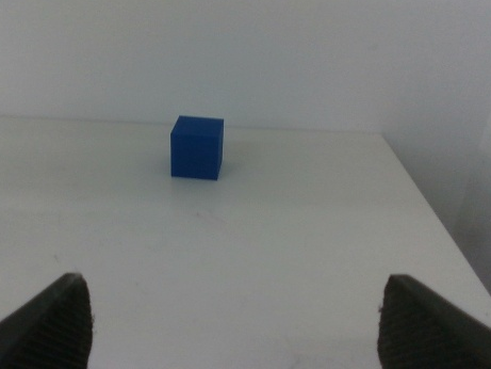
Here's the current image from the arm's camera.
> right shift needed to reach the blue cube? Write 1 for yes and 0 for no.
0
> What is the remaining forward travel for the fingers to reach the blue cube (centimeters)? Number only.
36.8
